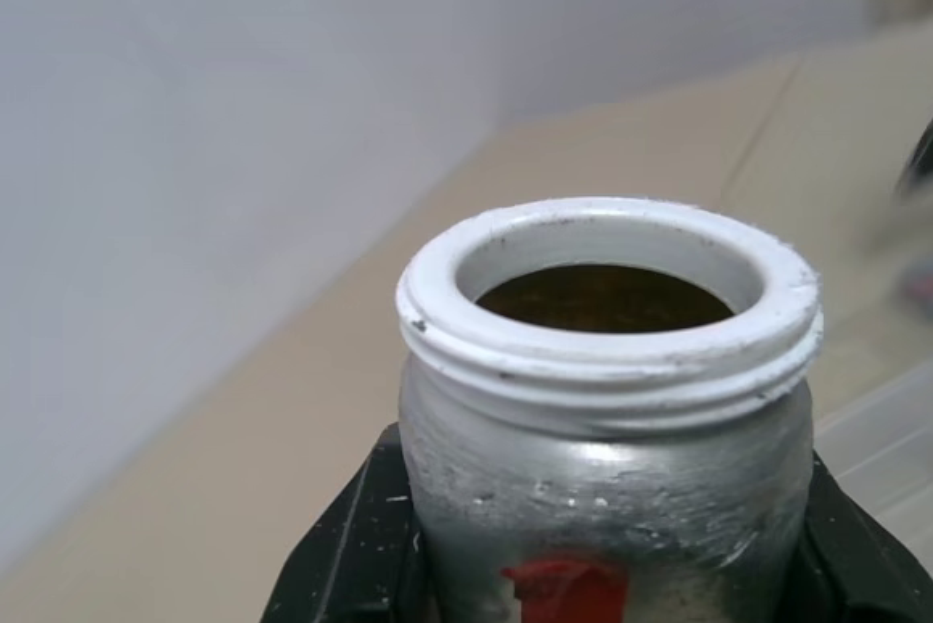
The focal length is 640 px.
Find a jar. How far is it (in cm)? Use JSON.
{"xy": [605, 430], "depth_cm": 5.3}
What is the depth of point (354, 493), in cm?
7.1
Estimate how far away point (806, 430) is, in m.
0.061
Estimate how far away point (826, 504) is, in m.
0.070
